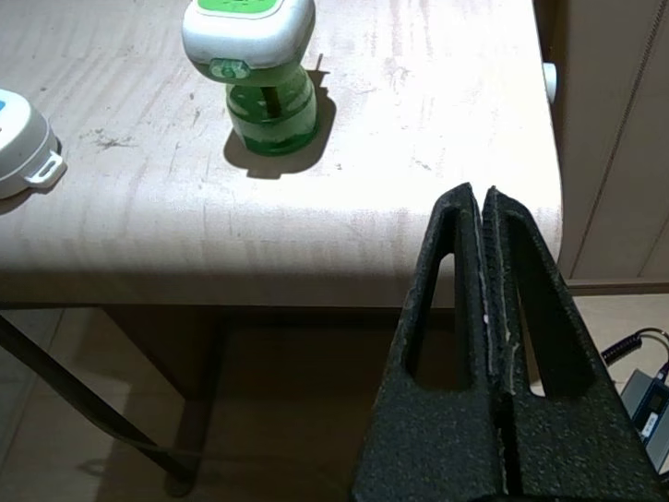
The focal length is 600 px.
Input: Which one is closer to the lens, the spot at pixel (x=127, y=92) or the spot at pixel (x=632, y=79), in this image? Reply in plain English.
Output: The spot at pixel (x=127, y=92) is the nearer one.
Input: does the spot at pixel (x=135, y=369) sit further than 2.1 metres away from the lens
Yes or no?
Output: no
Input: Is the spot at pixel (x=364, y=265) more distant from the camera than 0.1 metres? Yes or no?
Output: yes
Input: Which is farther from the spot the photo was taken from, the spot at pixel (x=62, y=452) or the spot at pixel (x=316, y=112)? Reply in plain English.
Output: The spot at pixel (x=62, y=452).
